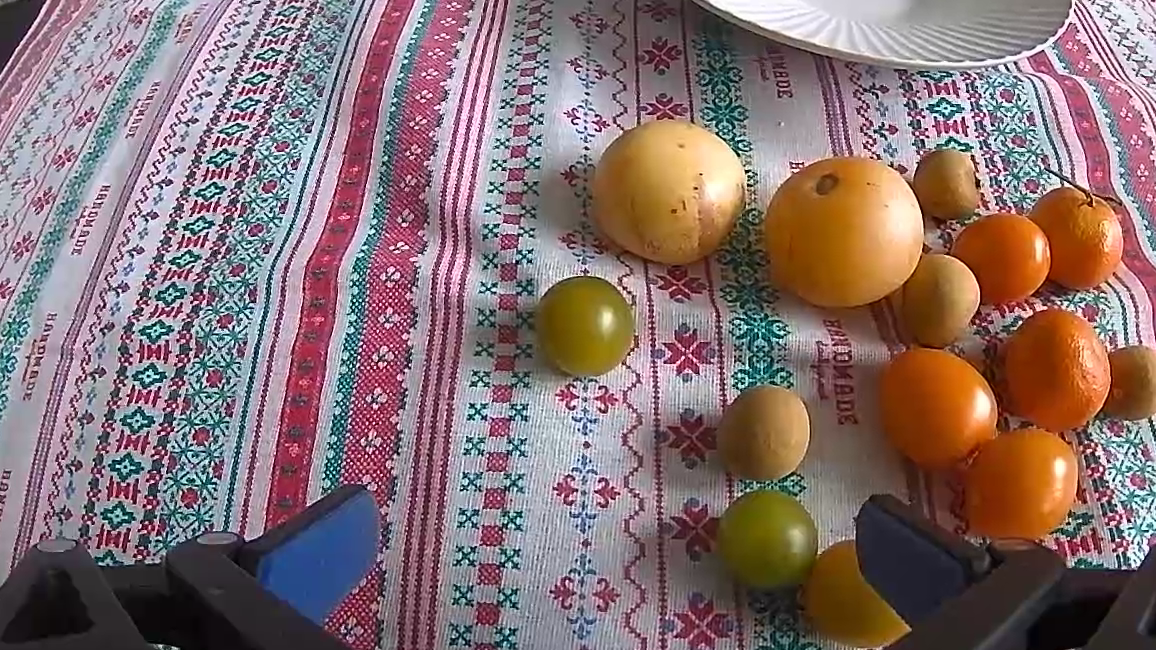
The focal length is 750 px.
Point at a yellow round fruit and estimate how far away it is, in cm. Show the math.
Pixel: (670, 183)
Edge pixels: (601, 158), (733, 223)
Size in the image = sqrt((733 - 601)**2 + (223 - 158)**2) = 147 px
Real size ~ 4.7 cm
Depth = focal length * real size / size in the image = 750 * 4.7 / 147 = 24.0 cm
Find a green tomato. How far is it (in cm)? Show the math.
Pixel: (581, 319)
Edge pixels: (585, 275), (585, 376)
Size in the image = 376 - 275 = 101 px
Real size ~ 2.9 cm
Depth = focal length * real size / size in the image = 750 * 2.9 / 101 = 21.5 cm
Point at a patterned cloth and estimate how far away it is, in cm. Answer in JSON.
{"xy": [248, 229], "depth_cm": 26.6}
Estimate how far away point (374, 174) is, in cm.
27.4
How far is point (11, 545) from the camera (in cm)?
19.8
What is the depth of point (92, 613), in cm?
6.7
